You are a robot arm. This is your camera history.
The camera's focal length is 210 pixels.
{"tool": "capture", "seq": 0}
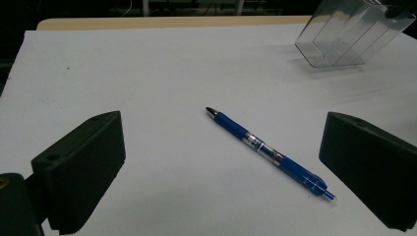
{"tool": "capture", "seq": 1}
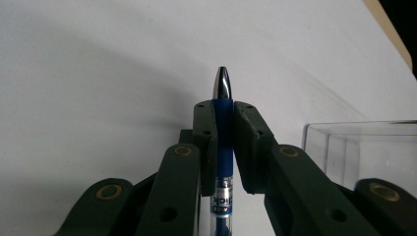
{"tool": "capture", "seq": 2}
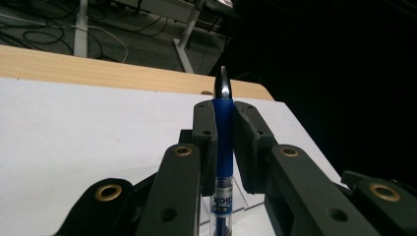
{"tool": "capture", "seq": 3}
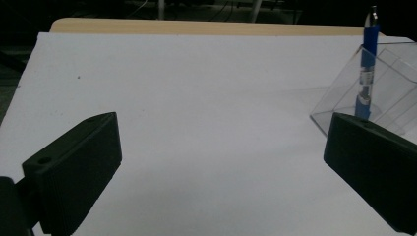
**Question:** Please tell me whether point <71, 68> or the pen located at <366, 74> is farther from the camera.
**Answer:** Point <71, 68>.

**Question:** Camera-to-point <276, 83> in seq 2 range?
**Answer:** 1310 millimetres.

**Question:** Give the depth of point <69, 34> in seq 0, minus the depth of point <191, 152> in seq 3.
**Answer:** 110 millimetres.

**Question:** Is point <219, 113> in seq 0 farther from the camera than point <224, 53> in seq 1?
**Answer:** Yes.

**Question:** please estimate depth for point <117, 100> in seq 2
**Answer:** 350 millimetres.

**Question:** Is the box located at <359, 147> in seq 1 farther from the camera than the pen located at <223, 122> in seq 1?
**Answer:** Yes.

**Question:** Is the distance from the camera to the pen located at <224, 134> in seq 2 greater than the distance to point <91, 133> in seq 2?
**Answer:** No.

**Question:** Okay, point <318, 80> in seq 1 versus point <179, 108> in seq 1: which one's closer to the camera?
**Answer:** Point <179, 108> in seq 1.

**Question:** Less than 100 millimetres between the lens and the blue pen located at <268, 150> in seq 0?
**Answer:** No.

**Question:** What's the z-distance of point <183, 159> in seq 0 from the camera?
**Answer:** 202 millimetres.

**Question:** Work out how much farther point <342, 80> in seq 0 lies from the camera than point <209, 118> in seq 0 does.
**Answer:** 97 millimetres.

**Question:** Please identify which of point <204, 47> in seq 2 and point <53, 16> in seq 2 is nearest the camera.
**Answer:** Point <53, 16> in seq 2.

